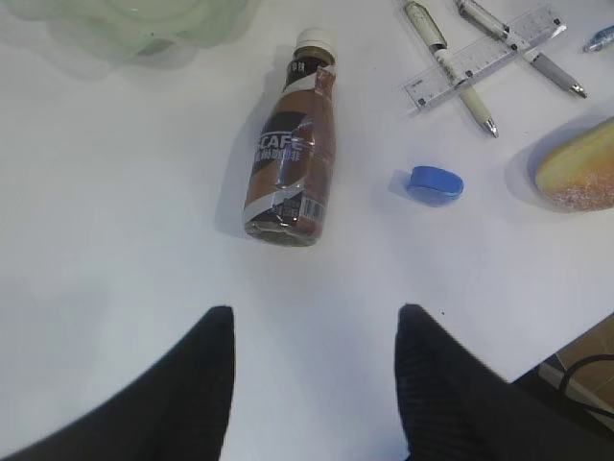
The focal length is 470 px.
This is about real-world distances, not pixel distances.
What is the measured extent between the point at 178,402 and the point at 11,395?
1.070ft

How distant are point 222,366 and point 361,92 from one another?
1.097 ft

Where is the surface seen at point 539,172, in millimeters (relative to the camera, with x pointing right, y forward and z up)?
(181, 372, 33)

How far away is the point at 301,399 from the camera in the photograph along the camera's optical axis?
34.7cm

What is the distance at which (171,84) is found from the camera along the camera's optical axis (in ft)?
1.269

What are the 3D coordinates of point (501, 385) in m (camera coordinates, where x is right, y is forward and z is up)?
(0.034, 0.082, -0.030)

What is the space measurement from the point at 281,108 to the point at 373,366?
0.204 m

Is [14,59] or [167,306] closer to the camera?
[167,306]

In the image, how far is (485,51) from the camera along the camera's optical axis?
1.349 ft

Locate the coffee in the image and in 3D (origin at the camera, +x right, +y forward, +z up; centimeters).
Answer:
(292, 153), at (-1.1, 32.4, 4.2)

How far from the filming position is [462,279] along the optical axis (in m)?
0.377

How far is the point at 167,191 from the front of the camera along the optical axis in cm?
36.8

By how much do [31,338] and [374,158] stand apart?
0.949 feet

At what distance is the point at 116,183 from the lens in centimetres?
36.6

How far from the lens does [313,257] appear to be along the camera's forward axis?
36.9cm

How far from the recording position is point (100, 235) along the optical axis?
14.04 inches

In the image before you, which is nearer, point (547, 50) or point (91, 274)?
point (91, 274)

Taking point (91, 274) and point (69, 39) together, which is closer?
point (91, 274)
